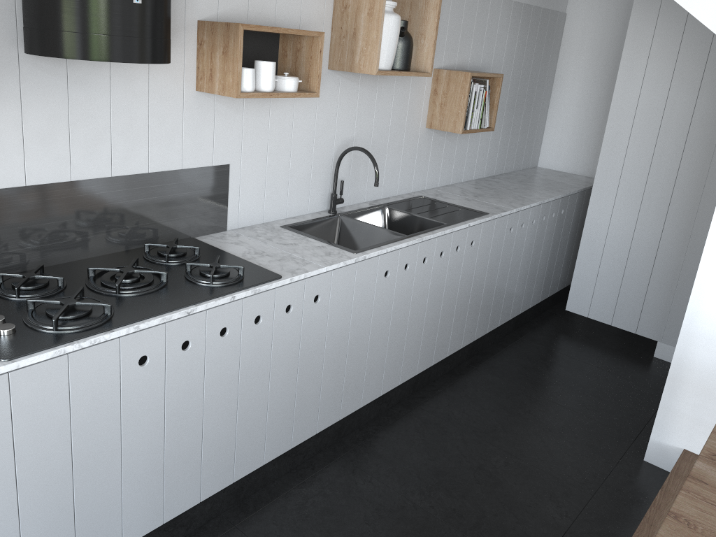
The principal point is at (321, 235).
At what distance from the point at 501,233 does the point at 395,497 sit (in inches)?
65.2

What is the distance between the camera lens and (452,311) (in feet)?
10.9

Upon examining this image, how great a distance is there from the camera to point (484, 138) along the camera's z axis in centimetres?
427

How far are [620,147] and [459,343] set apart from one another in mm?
1611

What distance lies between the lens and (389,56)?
2.85 m

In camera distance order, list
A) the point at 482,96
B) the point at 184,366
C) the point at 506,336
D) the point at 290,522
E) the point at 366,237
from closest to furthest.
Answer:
1. the point at 184,366
2. the point at 290,522
3. the point at 366,237
4. the point at 482,96
5. the point at 506,336

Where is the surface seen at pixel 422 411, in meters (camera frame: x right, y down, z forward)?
(0.50, 0.88, 3.09)

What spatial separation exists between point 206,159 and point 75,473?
4.19 feet

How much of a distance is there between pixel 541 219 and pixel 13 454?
3.26 metres

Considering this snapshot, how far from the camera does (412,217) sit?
3.29 meters

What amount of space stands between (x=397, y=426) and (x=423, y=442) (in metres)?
0.15

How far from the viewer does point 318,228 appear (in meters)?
3.01

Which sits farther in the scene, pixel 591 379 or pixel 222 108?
pixel 591 379

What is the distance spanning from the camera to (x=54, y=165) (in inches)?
81.5

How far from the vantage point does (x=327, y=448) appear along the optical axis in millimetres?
2745

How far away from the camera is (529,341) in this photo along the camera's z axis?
3.96 m

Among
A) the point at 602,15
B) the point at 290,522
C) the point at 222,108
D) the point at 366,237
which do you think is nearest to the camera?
the point at 290,522

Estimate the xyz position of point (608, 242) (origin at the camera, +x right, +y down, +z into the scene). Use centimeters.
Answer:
(184, 5, 397)

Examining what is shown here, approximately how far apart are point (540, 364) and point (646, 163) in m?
1.37

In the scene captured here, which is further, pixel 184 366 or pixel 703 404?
pixel 703 404

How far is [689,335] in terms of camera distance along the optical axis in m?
2.64

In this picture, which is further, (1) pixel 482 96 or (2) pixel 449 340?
(1) pixel 482 96

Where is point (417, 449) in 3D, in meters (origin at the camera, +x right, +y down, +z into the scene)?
(0.43, 0.97, 2.79)
